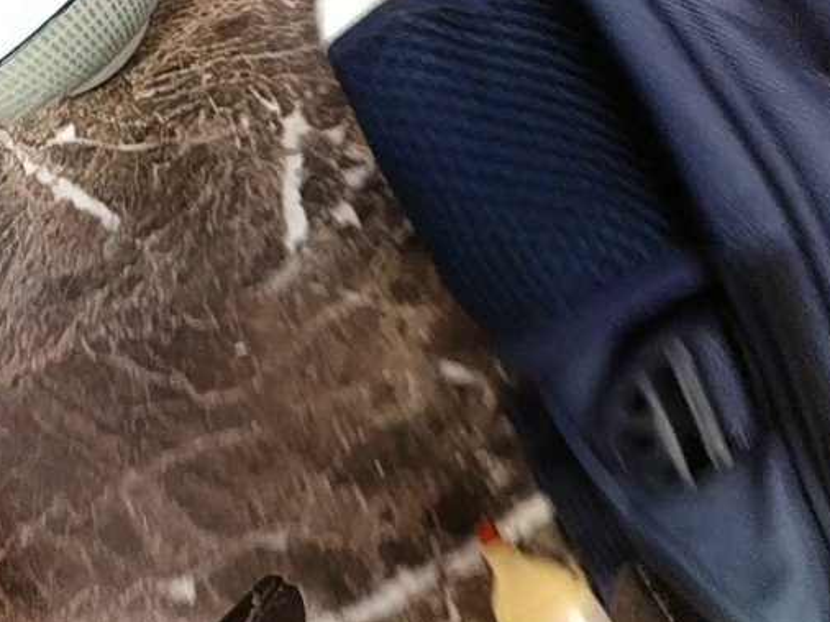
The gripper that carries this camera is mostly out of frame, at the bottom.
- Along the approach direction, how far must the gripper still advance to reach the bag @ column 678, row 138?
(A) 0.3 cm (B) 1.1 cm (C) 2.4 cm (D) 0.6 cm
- C
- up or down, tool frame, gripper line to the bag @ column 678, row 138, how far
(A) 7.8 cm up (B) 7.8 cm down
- A
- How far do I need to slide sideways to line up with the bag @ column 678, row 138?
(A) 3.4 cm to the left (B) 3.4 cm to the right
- B
